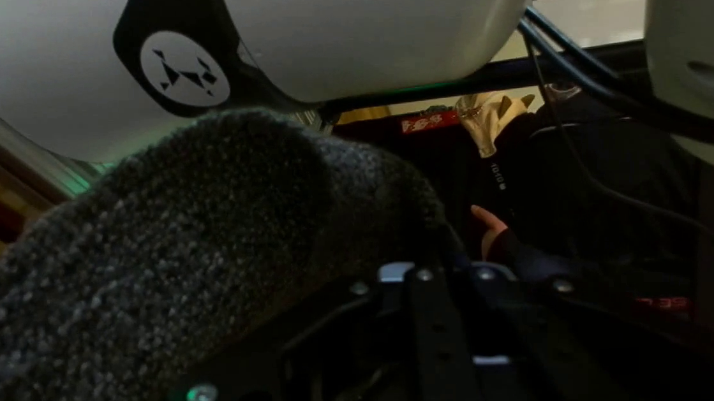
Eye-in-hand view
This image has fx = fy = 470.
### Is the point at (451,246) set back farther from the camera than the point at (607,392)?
Yes

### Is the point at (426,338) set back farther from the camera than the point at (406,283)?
No

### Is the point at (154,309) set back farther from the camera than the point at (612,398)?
Yes

